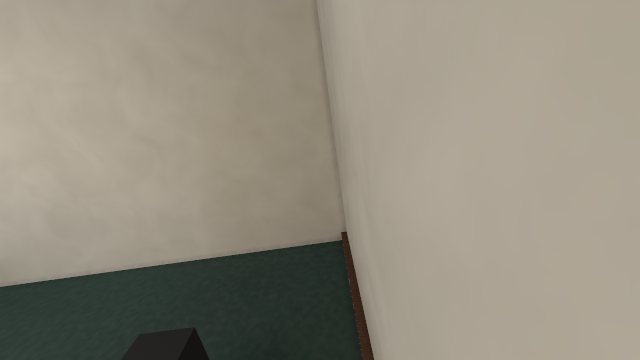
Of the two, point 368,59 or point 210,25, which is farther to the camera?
point 210,25

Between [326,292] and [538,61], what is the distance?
1.70 m

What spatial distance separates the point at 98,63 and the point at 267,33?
3.782 feet

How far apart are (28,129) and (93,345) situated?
1.59 meters

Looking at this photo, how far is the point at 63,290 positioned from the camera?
2.05 metres

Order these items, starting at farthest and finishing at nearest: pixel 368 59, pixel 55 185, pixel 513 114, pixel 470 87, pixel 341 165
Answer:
pixel 55 185, pixel 341 165, pixel 368 59, pixel 470 87, pixel 513 114

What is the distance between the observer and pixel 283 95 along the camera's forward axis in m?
1.70

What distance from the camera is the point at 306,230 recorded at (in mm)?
2079

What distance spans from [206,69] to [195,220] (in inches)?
46.89

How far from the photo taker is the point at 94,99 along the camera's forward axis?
169.1 cm

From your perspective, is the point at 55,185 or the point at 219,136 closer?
the point at 219,136

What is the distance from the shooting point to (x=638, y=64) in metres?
0.06

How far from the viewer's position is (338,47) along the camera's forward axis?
2.289 feet

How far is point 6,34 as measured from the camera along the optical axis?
1549 millimetres

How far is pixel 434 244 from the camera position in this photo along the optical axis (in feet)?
0.68

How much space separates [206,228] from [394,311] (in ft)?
6.46

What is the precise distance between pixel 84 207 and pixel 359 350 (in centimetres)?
234.4

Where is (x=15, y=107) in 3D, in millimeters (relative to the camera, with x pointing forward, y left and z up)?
(1702, 2146, 511)

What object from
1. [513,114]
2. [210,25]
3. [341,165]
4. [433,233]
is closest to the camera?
[513,114]

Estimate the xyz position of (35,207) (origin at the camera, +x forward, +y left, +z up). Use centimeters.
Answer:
(197.0, 232.0, -22.4)

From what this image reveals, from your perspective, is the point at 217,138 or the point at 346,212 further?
the point at 217,138

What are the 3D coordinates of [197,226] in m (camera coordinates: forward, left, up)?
(2.051, 1.040, -0.395)

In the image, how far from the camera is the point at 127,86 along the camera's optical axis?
1665mm
